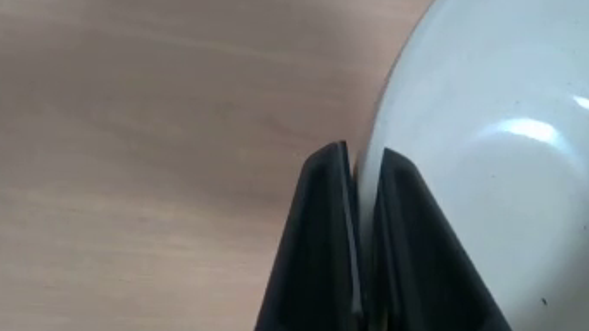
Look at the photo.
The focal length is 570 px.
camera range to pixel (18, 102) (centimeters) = 26.3
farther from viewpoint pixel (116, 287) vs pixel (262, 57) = pixel (262, 57)
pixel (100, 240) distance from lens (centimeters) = 25.6
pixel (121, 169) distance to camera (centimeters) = 26.5
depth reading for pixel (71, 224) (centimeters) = 25.5
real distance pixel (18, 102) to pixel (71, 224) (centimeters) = 6.2
